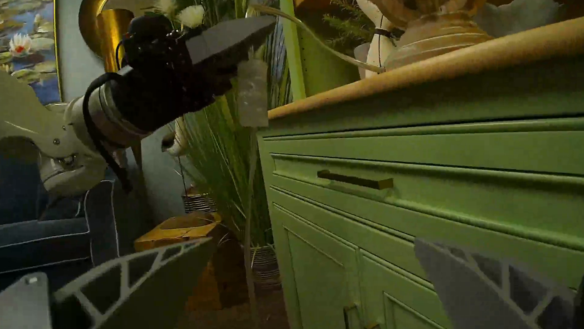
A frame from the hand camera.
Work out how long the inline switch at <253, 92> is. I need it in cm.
Measured end to end, the inline switch at <253, 92> is approximately 7.1 cm.
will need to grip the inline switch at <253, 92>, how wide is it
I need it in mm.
Edge to edge, the inline switch at <253, 92> spans 28 mm.
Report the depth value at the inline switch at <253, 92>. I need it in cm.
From the lens, the inline switch at <253, 92> is about 27.2 cm away.
